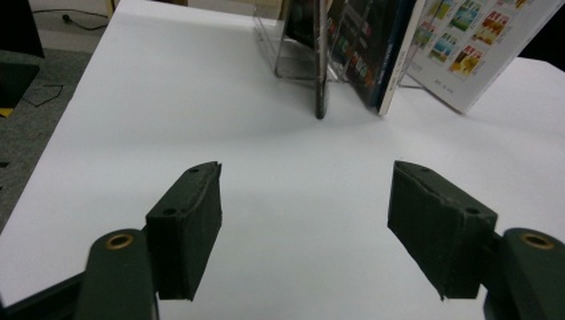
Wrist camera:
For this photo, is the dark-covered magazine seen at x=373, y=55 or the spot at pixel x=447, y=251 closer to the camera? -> The spot at pixel x=447, y=251
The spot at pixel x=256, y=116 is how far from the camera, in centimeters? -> Approx. 25.4 cm
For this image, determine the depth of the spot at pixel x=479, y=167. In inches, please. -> Approx. 10.9 in
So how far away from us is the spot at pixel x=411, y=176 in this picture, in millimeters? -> Approx. 90 mm
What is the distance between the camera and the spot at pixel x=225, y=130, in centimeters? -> Approx. 23.2 cm
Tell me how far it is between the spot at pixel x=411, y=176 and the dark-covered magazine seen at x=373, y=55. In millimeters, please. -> Approx. 227 mm
